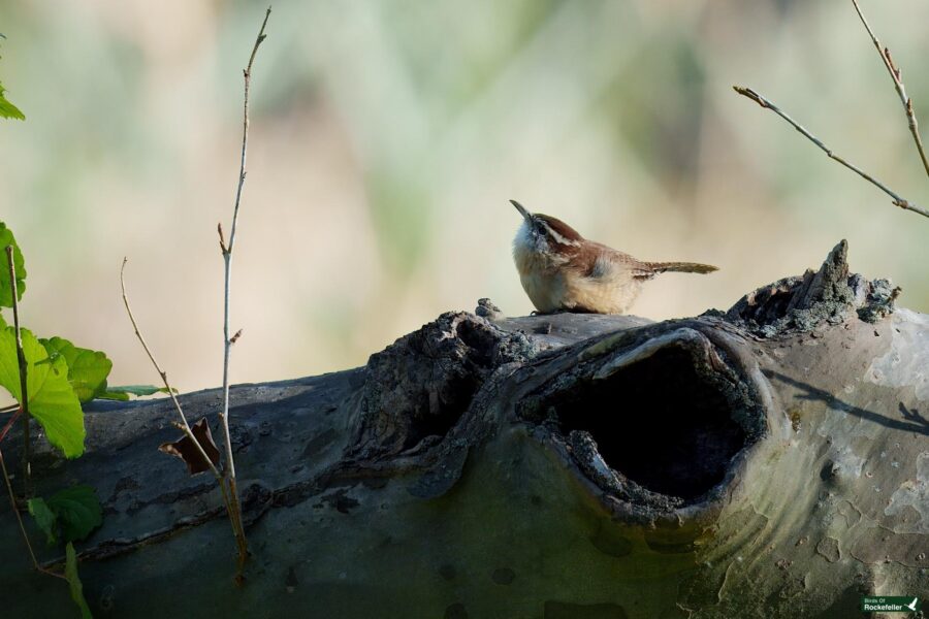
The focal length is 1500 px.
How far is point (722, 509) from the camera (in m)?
0.837
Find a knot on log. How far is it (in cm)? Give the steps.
Pixel: (652, 418)
Endpoints: (520, 418), (766, 412)
Size in pixels = sqrt((766 - 520)^2 + (418 - 412)^2) = 246 px
Physical size: about 14.6 cm
Depth = focal length * physical size / size in pixels = 1500 * 14.6 / 246 = 89.0 cm
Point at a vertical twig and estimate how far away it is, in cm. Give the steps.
Pixel: (226, 308)
Endpoints: (238, 573), (267, 11)
Size in pixels = sqrt((267 - 238)^2 + (573 - 11)^2) = 563 px
Physical size: about 33.9 cm
Depth = focal length * physical size / size in pixels = 1500 * 33.9 / 563 = 90.3 cm
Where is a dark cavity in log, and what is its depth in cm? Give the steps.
Pixel: (659, 423)
Endpoints: (564, 392), (739, 450)
Size in pixels = sqrt((739 - 564)^2 + (450 - 392)^2) = 184 px
Physical size: about 11.1 cm
Depth = focal length * physical size / size in pixels = 1500 * 11.1 / 184 = 90.5 cm
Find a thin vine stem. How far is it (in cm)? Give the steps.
Pixel: (23, 373)
Endpoints: (10, 246), (29, 495)
Size in pixels = sqrt((29 - 10)^2 + (495 - 246)^2) = 250 px
Physical size: about 15.7 cm
Depth = focal length * physical size / size in pixels = 1500 * 15.7 / 250 = 94.2 cm
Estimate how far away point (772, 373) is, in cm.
89.4
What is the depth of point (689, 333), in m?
0.872
